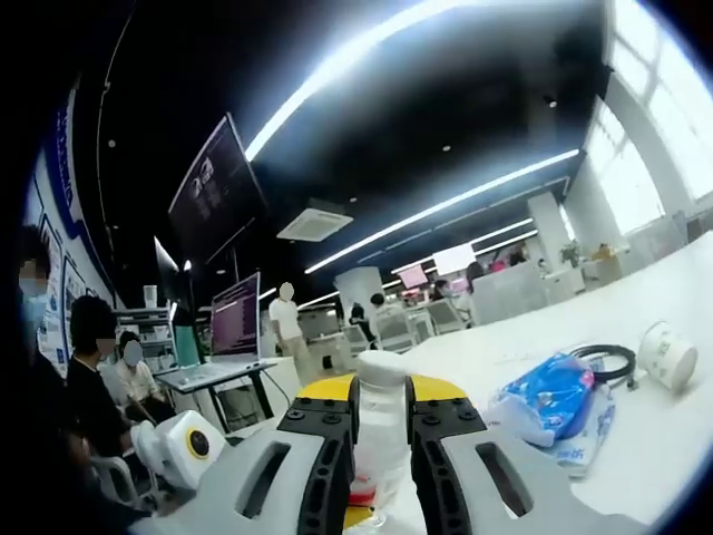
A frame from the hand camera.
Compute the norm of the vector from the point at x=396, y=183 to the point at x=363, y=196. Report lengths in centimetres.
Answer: Roughly 51.5 centimetres
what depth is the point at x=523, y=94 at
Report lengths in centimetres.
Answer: Roughly 181.7 centimetres
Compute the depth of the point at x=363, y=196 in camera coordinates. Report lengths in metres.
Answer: Roughly 3.352 metres
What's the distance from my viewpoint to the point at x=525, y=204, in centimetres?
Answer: Roughly 440.5 centimetres
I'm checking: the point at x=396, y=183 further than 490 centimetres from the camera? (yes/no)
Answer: No
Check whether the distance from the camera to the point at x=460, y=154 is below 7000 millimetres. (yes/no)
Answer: Yes
